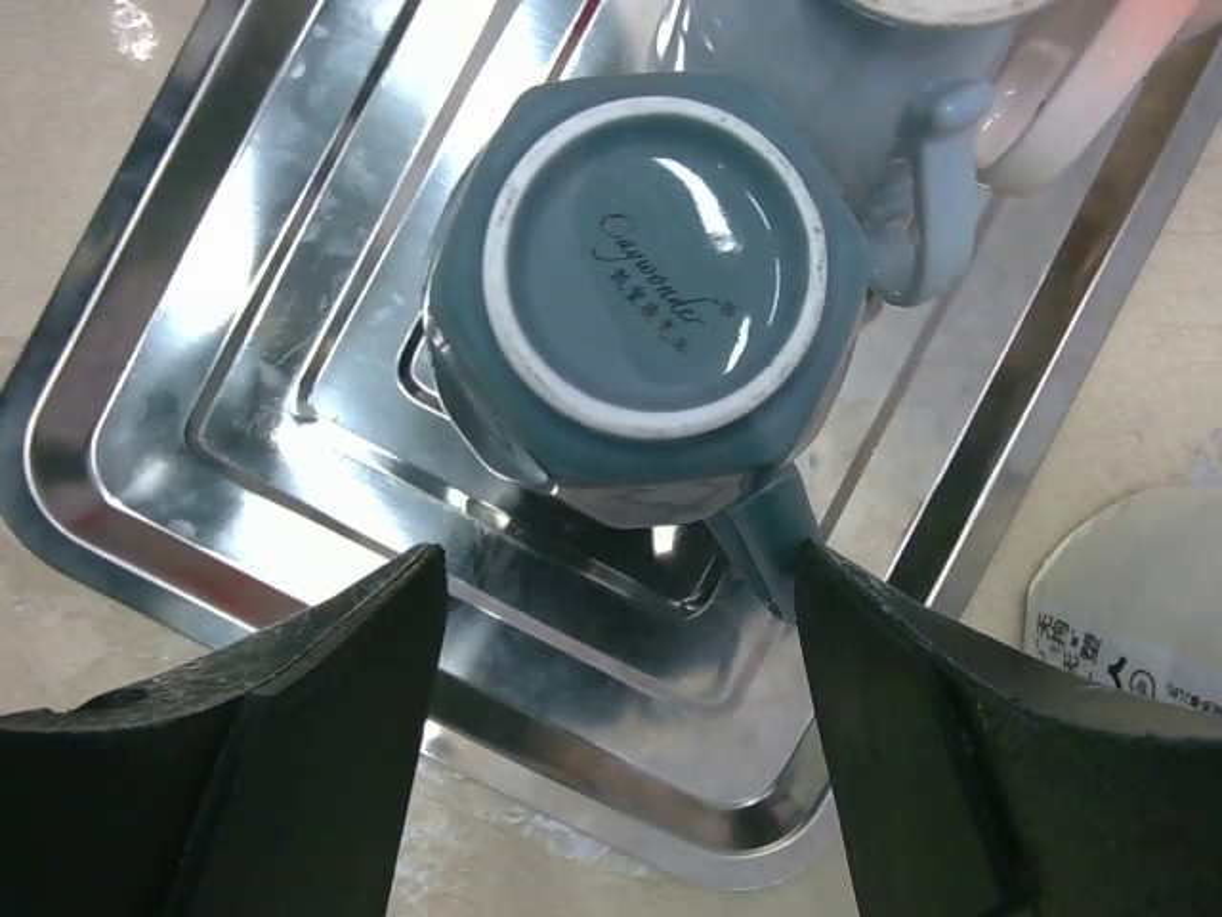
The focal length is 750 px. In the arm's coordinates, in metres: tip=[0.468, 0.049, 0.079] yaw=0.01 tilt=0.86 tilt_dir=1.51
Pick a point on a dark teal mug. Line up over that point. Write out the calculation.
Dark teal mug: at (640, 287)
Where the gripper would land: (604, 529)
Gap right in the image ≈ 0.000 m
Gap up in the image ≈ 0.044 m
Image right, in the arm's axes = (cos(yaw), sin(yaw)) = (cos(0.01), sin(0.01)) = (1.000, 0.010)
Image up, in the arm's axes = (-sin(yaw), cos(yaw)) = (-0.010, 1.000)
Move = gap right · image right + gap up · image up = 0.000 · (1.000, 0.010) + 0.044 · (-0.010, 1.000) = (0.000, 0.044) m
New position = tip + move = (0.468, 0.049) + (0.000, 0.044) = (0.468, 0.093) m
Length of the move = √(0.000² + 0.044²) = 0.044 m
Lined up before moving (within 0.02 m)? 0.044 ≥ 0.02, so no
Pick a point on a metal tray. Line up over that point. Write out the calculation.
Metal tray: at (231, 383)
Where the gripper would land: (604, 529)
Gap right in the image ≈ -0.105 m
Gap up in the image ≈ 0.041 m
Image right, in the arm's axes = (cos(yaw), sin(yaw)) = (cos(0.01), sin(0.01)) = (1.000, 0.010)
Image up, in the arm's axes = (-sin(yaw), cos(yaw)) = (-0.010, 1.000)
Move = gap right · image right + gap up · image up = -0.105 · (1.000, 0.010) + 0.041 · (-0.010, 1.000) = (-0.105, 0.040) m
New position = tip + move = (0.468, 0.049) + (-0.105, 0.040) = (0.363, 0.089) m
Length of the move = √((-0.105)² + 0.040²) = 0.112 m
Lined up before moving (within 0.02 m)? 0.112 ≥ 0.02, so no
